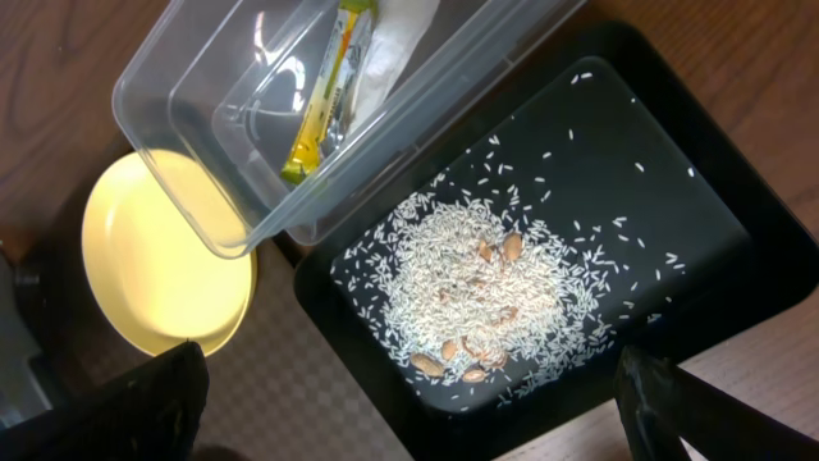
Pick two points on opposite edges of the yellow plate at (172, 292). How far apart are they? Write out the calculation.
True span ≈ 17.9 cm
Edge pixels: (86, 208), (232, 334)
Span in the image = √((232 - 86)² + (334 - 208)²) = 193 px
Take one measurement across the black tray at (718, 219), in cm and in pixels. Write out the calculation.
True span ≈ 29.0 cm
Edge pixels: (373, 400), (724, 136)
Span in the image = √((724 - 373)² + (400 - 136)²) = 439 px
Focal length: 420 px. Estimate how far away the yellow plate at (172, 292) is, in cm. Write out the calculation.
Distance = focal length · true span / span in the image = 420 · 17.9 / 193 = 39.0 cm
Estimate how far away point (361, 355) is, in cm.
32.4
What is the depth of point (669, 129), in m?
0.251
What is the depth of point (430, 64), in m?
0.211
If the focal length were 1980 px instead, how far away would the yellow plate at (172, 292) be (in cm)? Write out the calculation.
Distance = focal length · true span / span in the image = 1980 · 17.9 / 193 = 183.6 cm
